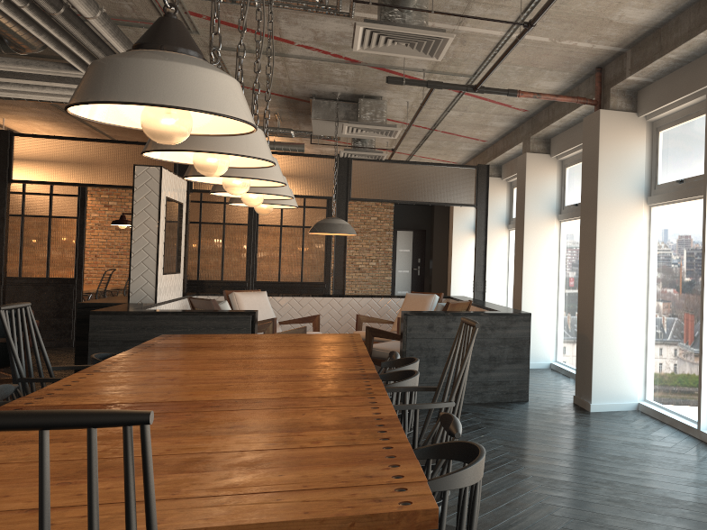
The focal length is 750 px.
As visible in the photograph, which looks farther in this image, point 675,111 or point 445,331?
point 445,331

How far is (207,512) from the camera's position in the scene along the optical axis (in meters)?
1.56

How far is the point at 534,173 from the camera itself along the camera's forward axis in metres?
9.08

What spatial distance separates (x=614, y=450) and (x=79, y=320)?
5137 mm

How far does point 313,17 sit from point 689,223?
130 inches

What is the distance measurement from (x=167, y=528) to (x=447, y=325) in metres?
5.49

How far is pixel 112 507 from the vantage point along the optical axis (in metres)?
1.63

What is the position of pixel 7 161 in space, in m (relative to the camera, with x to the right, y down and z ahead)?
(-3.98, -1.26, 10.87)

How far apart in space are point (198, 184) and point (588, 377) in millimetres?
6387

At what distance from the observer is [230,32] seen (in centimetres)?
671

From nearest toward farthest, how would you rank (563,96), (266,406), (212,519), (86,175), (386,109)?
(212,519) < (266,406) < (563,96) < (386,109) < (86,175)

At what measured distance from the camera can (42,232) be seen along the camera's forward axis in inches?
471

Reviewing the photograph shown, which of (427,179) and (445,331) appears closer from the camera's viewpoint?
(445,331)

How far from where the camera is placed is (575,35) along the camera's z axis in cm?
567

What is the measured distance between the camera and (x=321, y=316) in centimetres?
1027

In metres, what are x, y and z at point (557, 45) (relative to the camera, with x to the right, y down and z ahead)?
(1.62, -1.82, 5.98)

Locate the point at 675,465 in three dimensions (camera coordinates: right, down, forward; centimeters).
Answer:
(200, 130, 447)

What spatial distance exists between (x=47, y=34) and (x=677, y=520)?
5210 millimetres

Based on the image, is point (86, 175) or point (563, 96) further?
point (86, 175)

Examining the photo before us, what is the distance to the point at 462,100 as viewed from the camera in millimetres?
8425

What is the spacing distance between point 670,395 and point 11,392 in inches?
177

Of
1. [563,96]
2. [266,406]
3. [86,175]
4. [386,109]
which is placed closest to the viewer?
[266,406]

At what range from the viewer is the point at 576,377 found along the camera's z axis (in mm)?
6707
